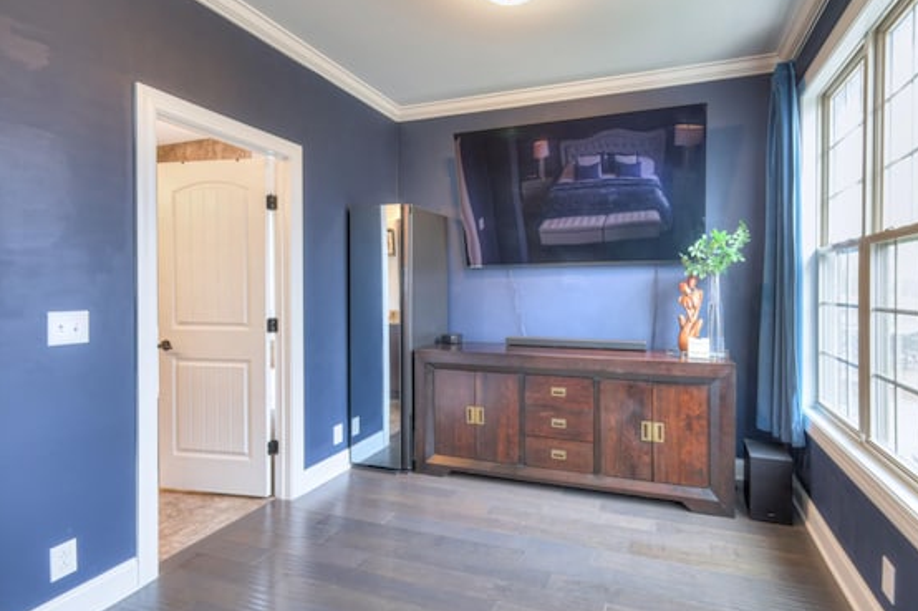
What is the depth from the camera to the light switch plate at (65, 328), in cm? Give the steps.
Edge pixels: (46, 328), (89, 328)
True size across the view ≈ 16.0 cm
Apparent size = 89 - 46 = 43 px
Focal length ≈ 450 px
Distance = focal length · true size / apparent size = 450 · 16.0 / 43 = 167.4 cm
